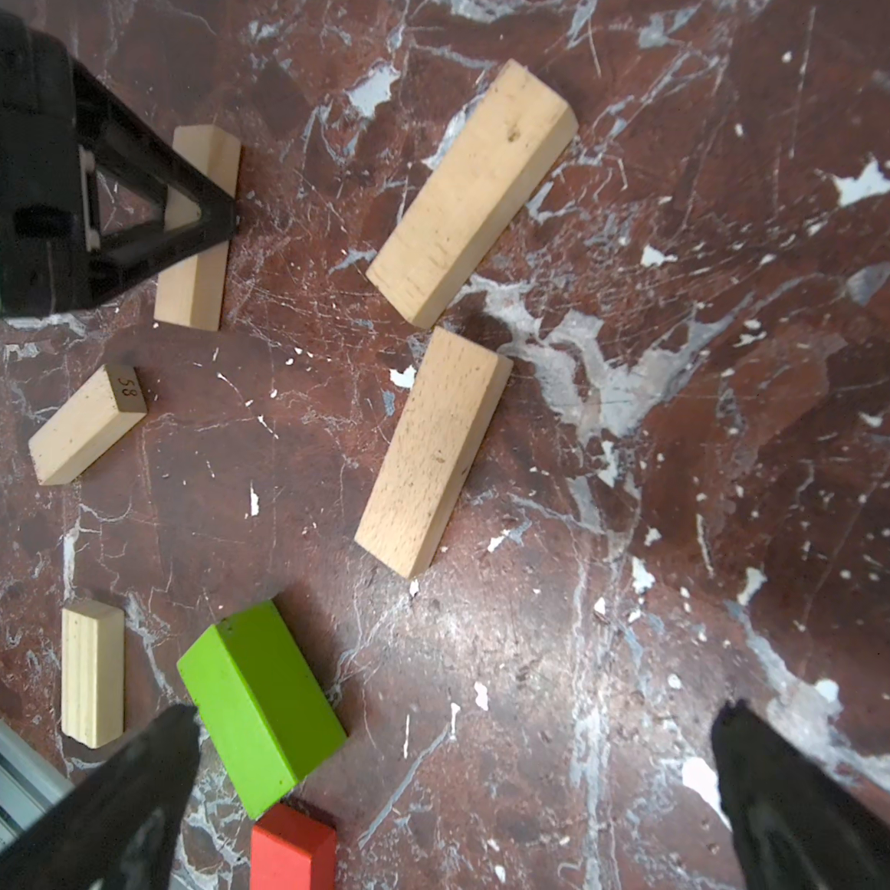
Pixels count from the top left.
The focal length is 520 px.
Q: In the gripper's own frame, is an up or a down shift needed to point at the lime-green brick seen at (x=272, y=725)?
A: Shift down.
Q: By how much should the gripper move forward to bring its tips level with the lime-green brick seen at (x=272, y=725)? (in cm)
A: Still 6.0 centimeters.
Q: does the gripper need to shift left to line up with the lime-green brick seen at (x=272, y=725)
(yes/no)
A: yes
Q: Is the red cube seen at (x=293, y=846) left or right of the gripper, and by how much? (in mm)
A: Estimate: 59 millimeters to the left.
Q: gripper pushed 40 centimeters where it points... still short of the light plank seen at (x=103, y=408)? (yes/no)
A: no
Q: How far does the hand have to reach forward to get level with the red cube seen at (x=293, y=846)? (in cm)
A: Around 5.0 centimeters to go.
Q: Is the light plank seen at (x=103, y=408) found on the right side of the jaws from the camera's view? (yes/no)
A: no
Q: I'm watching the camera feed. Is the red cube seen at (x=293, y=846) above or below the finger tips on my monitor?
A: In the picture, the red cube seen at (x=293, y=846) is below the finger tips.
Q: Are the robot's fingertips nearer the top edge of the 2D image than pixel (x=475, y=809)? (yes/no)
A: Yes.
